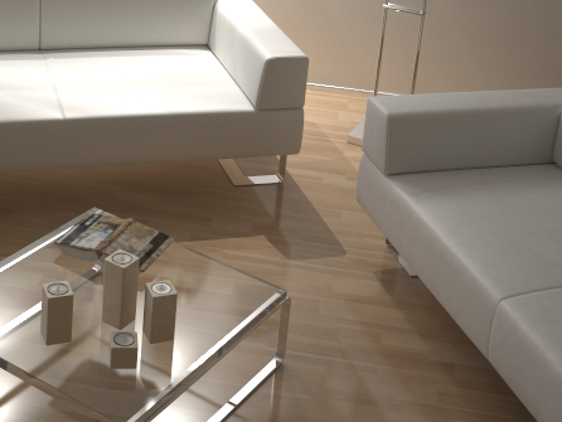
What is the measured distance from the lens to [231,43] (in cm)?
423

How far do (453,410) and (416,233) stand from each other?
1.63ft

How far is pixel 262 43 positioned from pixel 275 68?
0.15 meters

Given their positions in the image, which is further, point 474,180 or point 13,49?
point 13,49

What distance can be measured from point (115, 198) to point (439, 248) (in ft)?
4.30

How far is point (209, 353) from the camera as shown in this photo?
2960 millimetres

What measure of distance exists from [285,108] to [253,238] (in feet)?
1.55

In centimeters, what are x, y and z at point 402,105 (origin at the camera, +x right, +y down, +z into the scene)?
(40, -34, 365)

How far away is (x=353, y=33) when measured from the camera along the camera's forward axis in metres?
5.12

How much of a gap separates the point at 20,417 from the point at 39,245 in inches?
19.5

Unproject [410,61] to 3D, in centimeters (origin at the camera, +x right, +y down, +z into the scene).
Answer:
(60, -68, 516)

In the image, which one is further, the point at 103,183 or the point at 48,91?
the point at 103,183

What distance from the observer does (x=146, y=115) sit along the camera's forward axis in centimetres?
387

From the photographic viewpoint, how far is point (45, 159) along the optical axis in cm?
381

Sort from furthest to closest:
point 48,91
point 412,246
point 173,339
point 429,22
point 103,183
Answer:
1. point 429,22
2. point 103,183
3. point 48,91
4. point 412,246
5. point 173,339

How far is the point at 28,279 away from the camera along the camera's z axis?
3150 millimetres

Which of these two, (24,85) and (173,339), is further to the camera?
(24,85)

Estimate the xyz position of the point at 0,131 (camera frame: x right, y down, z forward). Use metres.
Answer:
(-0.94, -0.25, 3.71)

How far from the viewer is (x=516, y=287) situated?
3.13 metres

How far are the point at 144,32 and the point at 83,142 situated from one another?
717mm

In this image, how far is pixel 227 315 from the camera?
10.2ft

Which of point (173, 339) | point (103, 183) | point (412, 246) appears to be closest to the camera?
point (173, 339)

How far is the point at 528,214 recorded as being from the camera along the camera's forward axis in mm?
3468
